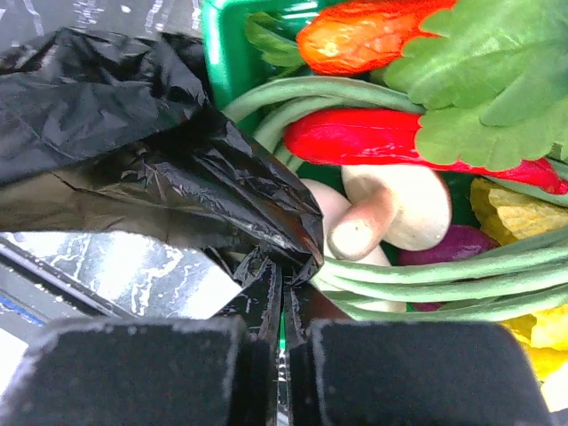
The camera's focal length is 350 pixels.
Q1. Where along the depth axis is the point at x=315, y=220, counting from the camera? Answer in cm.
A1. 12.6 centimeters

Q2. Depth estimate for the point at x=193, y=239, please. Answer in cm.
A2. 13.7 centimeters

Q3. the point at x=345, y=268 further than 30 centimeters from cam
True or false?
A3. false

Q4. Tell me how much more distant the point at x=544, y=346 is than the point at x=374, y=27. Answer in cm.
A4. 3.5 centimeters

Q5. Along the viewing direction, how far away is the point at x=497, y=253? Answer in cm.
A5. 19.2 centimeters

